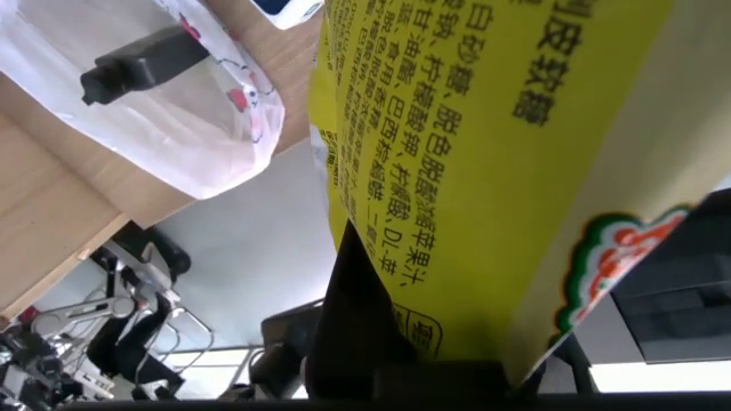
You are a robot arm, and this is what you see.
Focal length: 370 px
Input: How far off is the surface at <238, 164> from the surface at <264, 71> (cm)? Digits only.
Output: 12.0
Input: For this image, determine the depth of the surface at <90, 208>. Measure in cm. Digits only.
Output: 72.6
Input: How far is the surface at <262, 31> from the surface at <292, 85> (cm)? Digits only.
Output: 6.5
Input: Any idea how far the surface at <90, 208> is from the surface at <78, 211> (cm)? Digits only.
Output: 2.2
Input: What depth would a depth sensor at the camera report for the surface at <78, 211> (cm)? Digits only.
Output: 70.8
